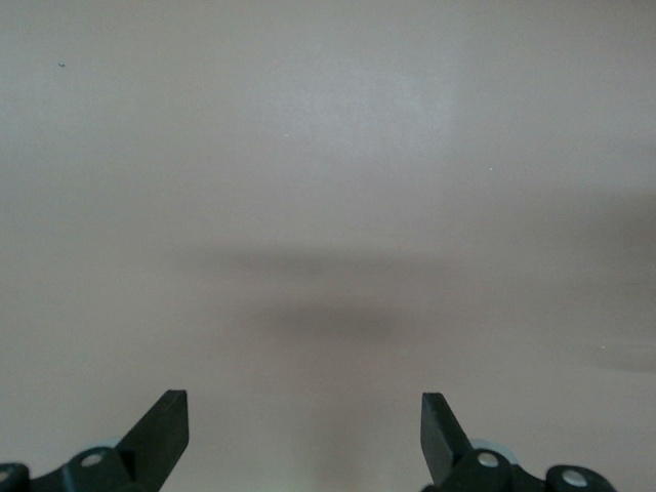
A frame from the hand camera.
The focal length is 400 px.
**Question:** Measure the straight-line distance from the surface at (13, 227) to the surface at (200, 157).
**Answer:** roughly 11.4 inches

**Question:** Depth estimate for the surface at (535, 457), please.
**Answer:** roughly 23.3 inches

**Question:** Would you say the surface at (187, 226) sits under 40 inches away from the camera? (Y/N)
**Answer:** Y

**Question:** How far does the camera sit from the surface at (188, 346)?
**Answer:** roughly 22.8 inches

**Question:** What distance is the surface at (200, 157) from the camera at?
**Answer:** roughly 20.8 inches

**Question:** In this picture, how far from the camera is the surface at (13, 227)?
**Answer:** roughly 21.9 inches

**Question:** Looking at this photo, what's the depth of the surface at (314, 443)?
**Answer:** roughly 23.7 inches

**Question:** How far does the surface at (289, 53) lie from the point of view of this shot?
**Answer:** roughly 19.8 inches

